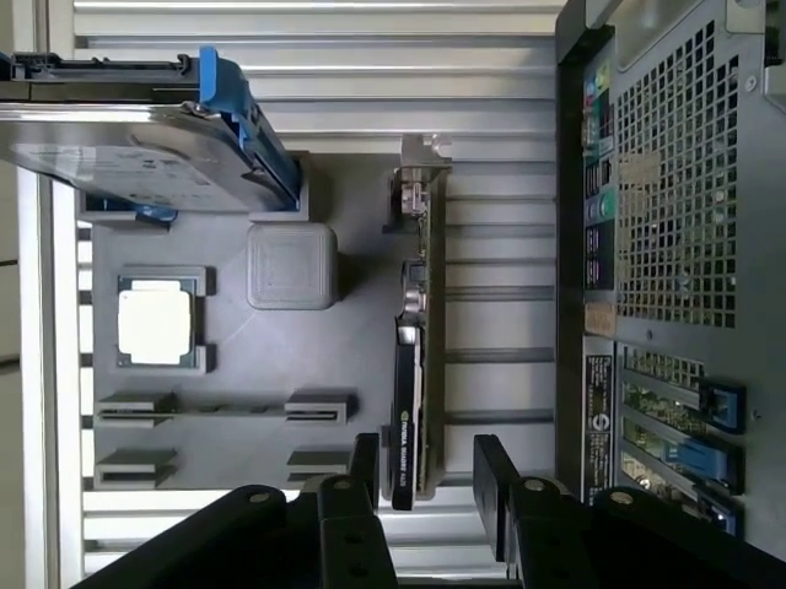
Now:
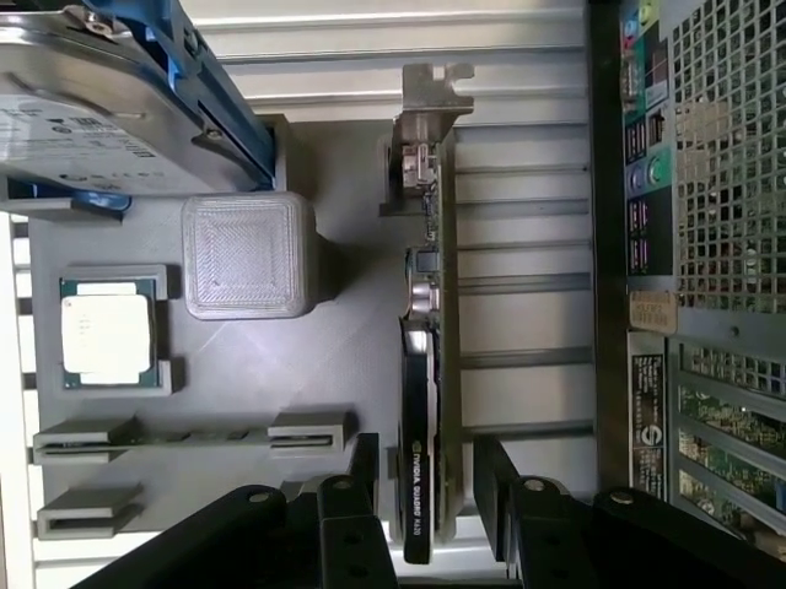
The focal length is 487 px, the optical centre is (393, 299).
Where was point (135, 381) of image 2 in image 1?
[176, 362]
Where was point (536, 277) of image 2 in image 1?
[509, 288]
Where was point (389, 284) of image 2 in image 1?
[388, 288]
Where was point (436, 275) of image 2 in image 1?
[425, 284]
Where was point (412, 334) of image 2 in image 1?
[404, 329]
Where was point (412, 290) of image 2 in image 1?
[405, 294]
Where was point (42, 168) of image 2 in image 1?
[118, 189]
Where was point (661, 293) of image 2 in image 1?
[606, 305]
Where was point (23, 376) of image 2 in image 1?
[81, 355]
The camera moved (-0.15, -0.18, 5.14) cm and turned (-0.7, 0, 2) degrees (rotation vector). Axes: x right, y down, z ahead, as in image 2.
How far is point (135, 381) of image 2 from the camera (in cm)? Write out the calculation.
In image 1: (176, 362)
Lens distortion: small
Corrected for the turn = (176, 362) rotated by (0.7, 0, -2) degrees = (179, 363)
Shift in x = 179 - 135 = 44 px
Pixels from centre = 179 - 393 = -214 px
Depth = (focal length * move right - pixels from centre * move ahead) / shift = (487 * (-0.15) - (-214) * 5.14) / 44 = (-73.05 - (-1099.96)) / 44 = 1026.91 / 44 = 23.3 cm
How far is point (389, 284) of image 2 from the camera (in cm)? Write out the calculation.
In image 1: (388, 288)
Lens distortion: small
Corrected for the turn = (388, 288) rotated by (0.7, 0, -2) degrees = (388, 282)
Shift in y = 282 - 284 = -2 px, too small to triangulate
Depth: about 24.7 cm
